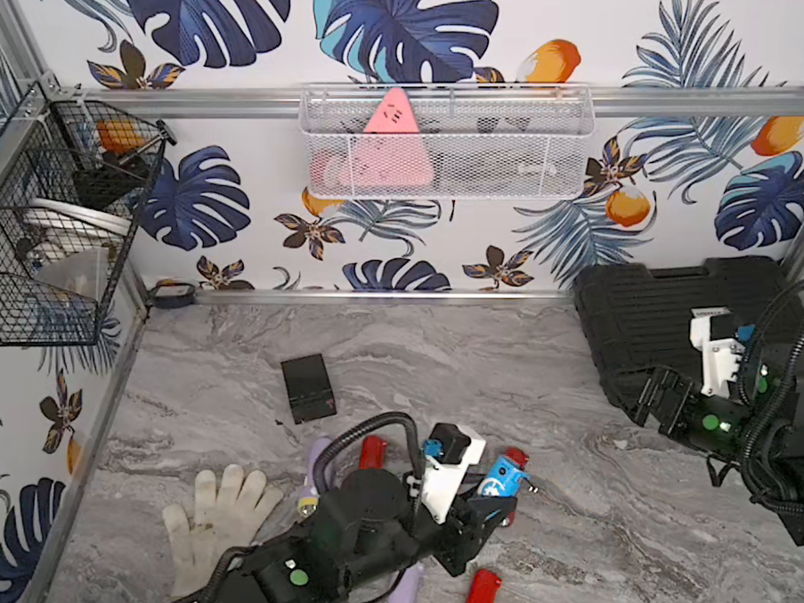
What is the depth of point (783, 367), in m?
0.578
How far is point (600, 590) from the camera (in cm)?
89.5
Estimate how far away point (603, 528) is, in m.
0.956
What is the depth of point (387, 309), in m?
1.227
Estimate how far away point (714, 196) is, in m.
1.107
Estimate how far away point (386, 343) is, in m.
1.179
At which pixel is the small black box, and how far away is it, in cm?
(306, 379), 107.4 cm
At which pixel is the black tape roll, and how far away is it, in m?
(166, 293), 1.247 m
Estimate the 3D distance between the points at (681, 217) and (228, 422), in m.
0.837
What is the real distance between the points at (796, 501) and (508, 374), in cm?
60.0
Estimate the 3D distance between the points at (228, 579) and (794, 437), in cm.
50.8
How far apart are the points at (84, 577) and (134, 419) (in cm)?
26.7
